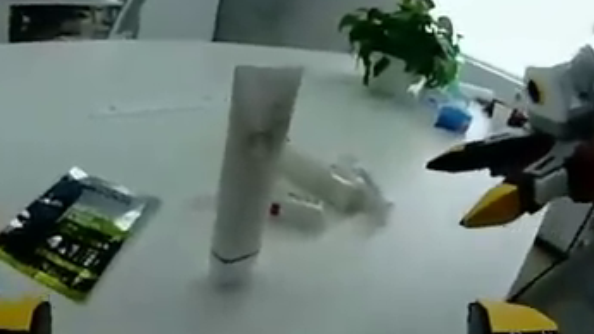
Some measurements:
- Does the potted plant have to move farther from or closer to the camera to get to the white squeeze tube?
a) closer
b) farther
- a
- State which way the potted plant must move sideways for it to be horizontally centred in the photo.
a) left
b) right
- a
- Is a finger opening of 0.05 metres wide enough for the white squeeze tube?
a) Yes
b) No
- a
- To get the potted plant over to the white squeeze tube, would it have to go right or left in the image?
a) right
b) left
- b
